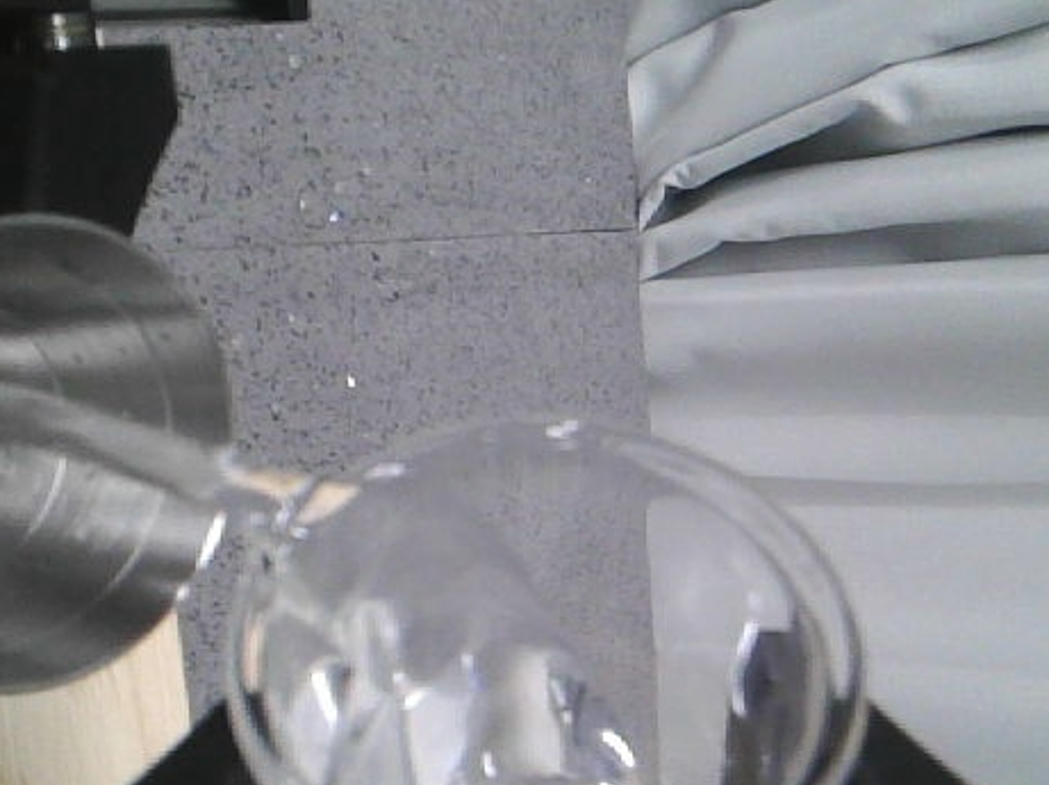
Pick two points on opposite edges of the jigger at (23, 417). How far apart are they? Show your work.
Physical size ≈ 4.4 cm
Edges: (23, 217), (23, 692)
Size in pixels = 692 - 217 = 475 px
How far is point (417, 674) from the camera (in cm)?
11.4
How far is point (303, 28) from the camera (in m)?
0.37
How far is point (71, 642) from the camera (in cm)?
11.3
